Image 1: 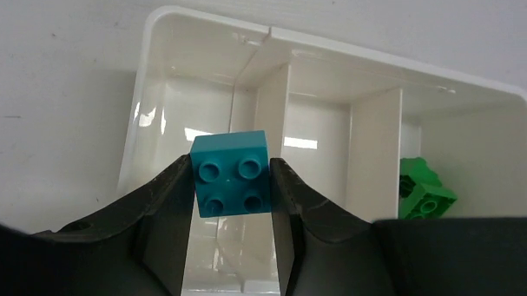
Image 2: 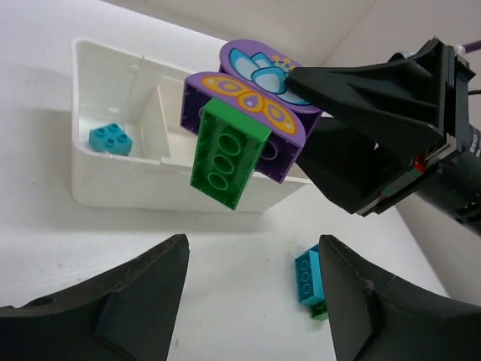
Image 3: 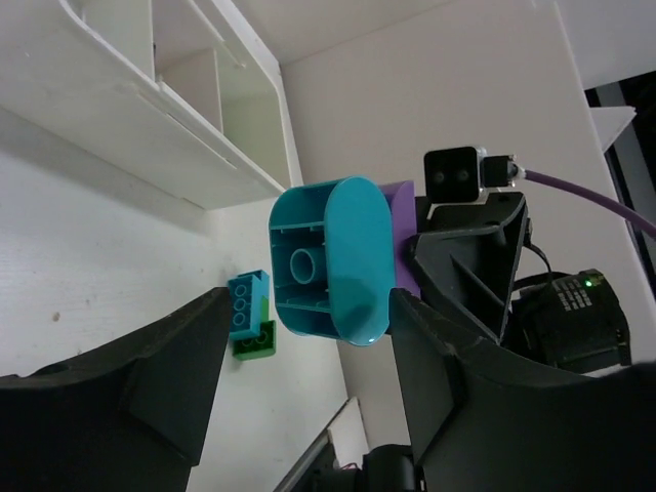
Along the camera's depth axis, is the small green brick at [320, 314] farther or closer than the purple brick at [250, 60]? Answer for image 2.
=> Farther.
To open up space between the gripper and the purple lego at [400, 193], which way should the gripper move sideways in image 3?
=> Left.
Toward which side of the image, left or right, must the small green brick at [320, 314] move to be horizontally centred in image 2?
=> Left.
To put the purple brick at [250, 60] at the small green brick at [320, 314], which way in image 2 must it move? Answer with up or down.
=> Down.
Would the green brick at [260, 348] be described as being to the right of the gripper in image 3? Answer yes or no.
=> No.
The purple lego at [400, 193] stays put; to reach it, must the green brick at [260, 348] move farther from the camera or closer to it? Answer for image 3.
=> Closer.
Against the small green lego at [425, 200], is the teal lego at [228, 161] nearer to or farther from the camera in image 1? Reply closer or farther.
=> Closer.
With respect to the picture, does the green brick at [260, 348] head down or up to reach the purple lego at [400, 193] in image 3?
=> Up.
